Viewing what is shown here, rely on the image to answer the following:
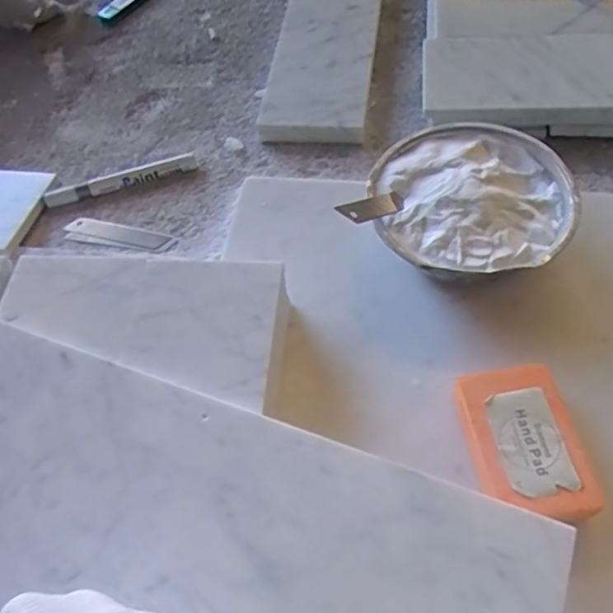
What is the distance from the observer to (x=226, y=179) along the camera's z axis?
1.749 feet

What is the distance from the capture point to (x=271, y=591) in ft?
0.954

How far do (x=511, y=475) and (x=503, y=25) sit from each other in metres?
0.404

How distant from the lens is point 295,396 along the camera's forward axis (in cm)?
40.1

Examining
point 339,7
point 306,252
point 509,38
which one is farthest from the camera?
point 339,7

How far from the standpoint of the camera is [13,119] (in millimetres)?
613

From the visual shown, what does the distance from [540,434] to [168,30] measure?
22.54 inches

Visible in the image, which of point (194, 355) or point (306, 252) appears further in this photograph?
point (306, 252)

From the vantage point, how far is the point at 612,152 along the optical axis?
1.634 ft

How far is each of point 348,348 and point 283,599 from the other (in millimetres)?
182

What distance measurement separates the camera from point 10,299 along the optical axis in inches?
16.54

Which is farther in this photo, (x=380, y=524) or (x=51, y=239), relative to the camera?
(x=51, y=239)

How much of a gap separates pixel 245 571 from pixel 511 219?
28.5 cm

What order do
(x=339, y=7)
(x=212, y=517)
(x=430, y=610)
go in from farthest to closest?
(x=339, y=7), (x=212, y=517), (x=430, y=610)

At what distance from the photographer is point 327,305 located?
440 millimetres

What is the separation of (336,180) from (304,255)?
90mm

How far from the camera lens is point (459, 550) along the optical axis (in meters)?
0.290

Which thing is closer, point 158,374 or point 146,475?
point 146,475

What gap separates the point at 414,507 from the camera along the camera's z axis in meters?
0.302

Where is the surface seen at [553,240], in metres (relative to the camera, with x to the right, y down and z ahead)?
(0.170, -0.045, 0.398)

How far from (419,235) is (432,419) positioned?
0.421 ft

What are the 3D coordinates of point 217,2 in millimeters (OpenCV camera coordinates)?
(-101, -348, 661)

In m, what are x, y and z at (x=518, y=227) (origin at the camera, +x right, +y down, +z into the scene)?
(0.148, -0.055, 0.404)
